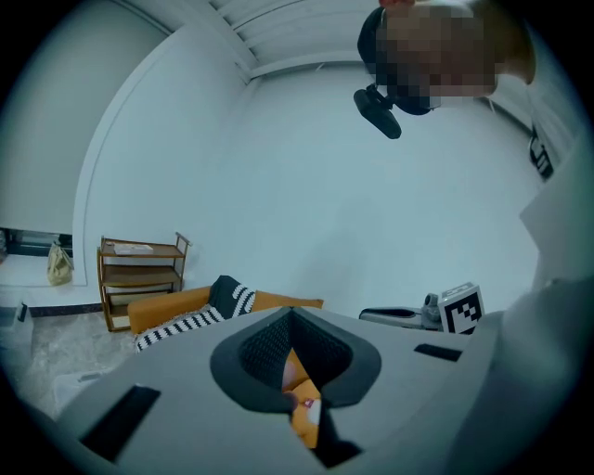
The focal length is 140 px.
### is the surface at [264, 269] behind the surface at [210, 224] depth-wise
Answer yes or no.
No.

### How far off is the surface at [277, 141] from whoever took this picture? Report lengths in cm.
93.2 cm.

### What's the distance from my viewpoint to the surface at [259, 238]? Report lengths in cm.
90.5 cm.

### Distance of the surface at [240, 305] from the lens? Report lengths in cm.
82.3 cm.

### What's the camera depth reading for the surface at [408, 178]? Report lengths in cm.
61.7 cm.

### Work out how far the surface at [301, 242] is from the camera's viewpoint. Report lengths in cm.
80.6 cm.

